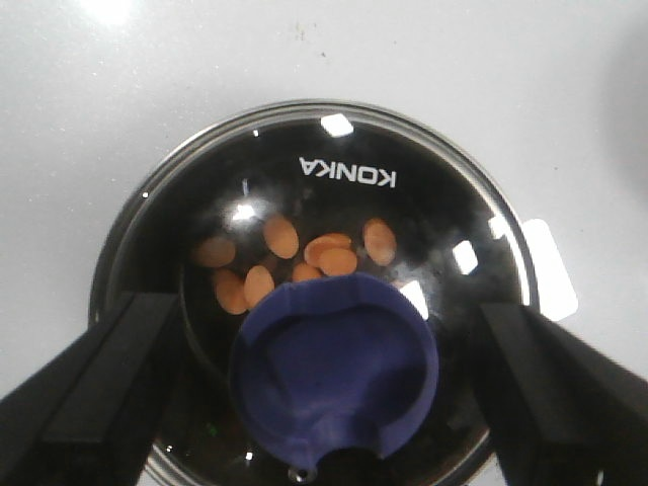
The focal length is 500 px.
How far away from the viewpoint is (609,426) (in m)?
0.071

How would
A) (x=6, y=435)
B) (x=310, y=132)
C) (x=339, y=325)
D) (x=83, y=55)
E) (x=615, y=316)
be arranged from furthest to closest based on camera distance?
1. (x=615, y=316)
2. (x=83, y=55)
3. (x=310, y=132)
4. (x=339, y=325)
5. (x=6, y=435)

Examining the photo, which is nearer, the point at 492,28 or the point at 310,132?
the point at 310,132

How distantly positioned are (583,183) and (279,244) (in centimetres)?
17.9

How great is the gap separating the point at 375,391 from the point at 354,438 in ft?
0.049

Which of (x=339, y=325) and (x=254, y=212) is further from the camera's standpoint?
(x=254, y=212)

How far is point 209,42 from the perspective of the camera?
273mm

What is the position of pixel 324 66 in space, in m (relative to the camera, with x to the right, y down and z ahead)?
(0.000, -0.086, 0.278)

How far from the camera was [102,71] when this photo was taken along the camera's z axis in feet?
0.887

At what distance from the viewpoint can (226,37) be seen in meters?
0.273

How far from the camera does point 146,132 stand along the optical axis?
0.274m

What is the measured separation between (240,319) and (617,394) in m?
0.221

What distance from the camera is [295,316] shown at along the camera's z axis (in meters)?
0.145

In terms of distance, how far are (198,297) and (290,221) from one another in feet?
0.211

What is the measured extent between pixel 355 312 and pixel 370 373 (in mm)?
19

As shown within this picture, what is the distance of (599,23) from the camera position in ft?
0.938

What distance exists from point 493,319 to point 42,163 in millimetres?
260

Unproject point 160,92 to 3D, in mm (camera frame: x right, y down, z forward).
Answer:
(-90, -70, 273)

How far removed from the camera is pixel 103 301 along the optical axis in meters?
0.190

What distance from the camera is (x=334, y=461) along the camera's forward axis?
15.8cm

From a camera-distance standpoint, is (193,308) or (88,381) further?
(193,308)

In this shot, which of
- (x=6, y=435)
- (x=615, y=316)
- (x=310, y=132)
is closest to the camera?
(x=6, y=435)

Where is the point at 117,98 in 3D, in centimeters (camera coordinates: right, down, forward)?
(-11.2, -6.6, 27.2)
